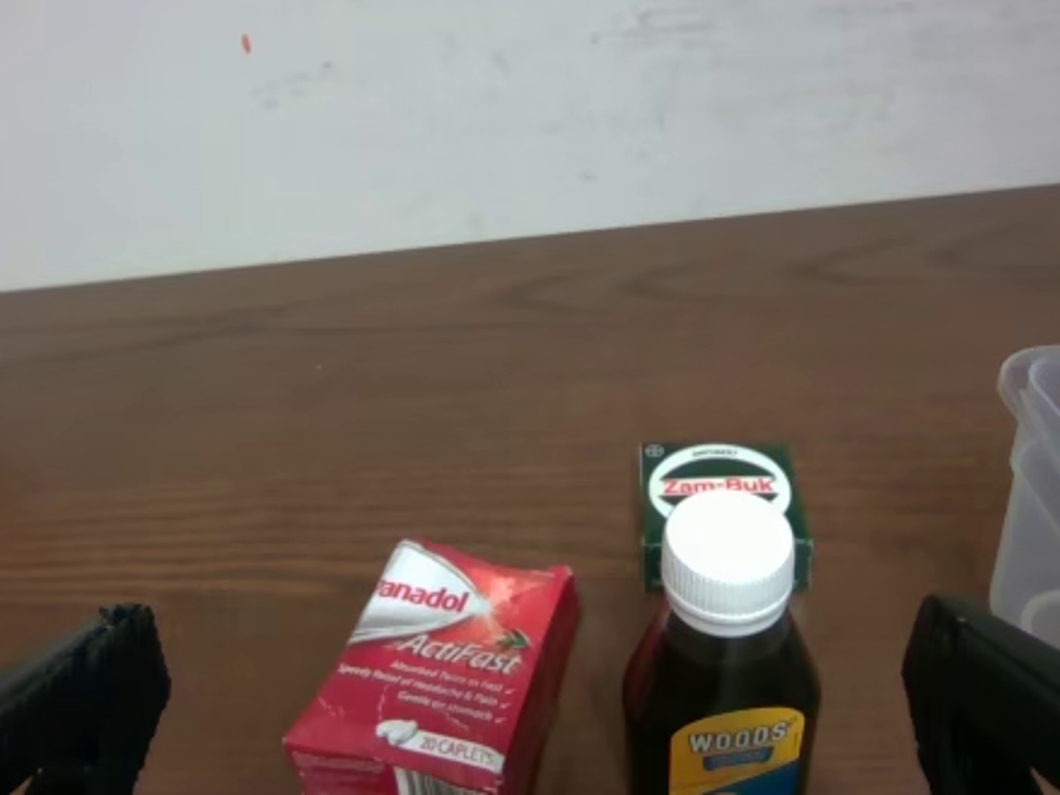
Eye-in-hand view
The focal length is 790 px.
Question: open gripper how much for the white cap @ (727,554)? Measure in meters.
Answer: Probably around 0.029 meters.

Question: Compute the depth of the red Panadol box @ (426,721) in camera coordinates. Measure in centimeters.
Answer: The camera is 23.5 centimeters from the red Panadol box @ (426,721).

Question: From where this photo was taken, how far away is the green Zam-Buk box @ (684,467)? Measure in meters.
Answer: It's about 0.330 meters away.

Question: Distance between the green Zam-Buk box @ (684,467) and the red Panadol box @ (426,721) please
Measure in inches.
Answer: They're about 5.9 inches apart.

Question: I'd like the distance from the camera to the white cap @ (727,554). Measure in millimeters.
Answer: 178 millimeters, roughly.

